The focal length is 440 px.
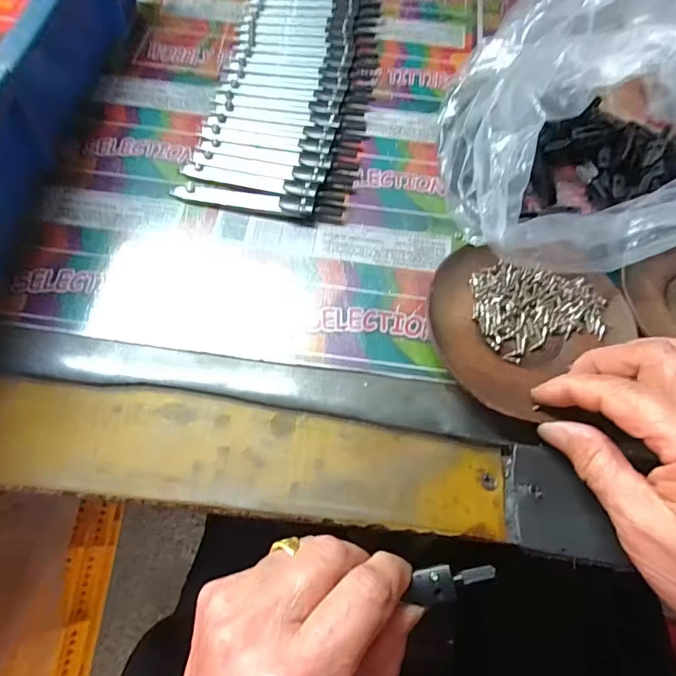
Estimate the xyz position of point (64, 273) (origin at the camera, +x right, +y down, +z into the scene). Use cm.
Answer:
(-16.6, -3.9, 26.9)

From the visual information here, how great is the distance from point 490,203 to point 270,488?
0.642 ft

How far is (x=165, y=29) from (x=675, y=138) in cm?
41.1

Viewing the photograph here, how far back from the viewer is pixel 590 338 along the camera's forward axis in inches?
9.97

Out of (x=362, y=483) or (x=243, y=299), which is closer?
(x=362, y=483)

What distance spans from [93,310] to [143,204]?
8.1 cm

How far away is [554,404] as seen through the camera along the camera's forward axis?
0.717 ft

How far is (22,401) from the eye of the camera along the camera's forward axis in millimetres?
236

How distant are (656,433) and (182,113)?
1.158ft

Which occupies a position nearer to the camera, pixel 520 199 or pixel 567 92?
pixel 520 199

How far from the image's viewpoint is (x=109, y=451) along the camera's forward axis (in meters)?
0.226

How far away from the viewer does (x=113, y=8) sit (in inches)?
12.92

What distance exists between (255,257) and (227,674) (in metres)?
0.212

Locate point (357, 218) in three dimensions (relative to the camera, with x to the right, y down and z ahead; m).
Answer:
(0.013, -0.080, 0.295)

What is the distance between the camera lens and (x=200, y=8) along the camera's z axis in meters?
0.383

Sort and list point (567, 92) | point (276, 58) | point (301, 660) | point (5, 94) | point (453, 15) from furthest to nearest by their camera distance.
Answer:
point (453, 15), point (276, 58), point (567, 92), point (5, 94), point (301, 660)

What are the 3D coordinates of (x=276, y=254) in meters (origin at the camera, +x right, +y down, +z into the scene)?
(-0.039, -0.053, 0.282)

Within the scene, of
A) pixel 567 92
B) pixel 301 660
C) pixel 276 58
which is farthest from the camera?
pixel 276 58

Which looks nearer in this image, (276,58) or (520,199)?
(520,199)

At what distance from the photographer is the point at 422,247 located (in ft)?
0.947

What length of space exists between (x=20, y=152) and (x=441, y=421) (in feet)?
0.942

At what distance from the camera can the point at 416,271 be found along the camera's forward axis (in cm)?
28.0

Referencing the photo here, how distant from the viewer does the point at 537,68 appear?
0.883 feet
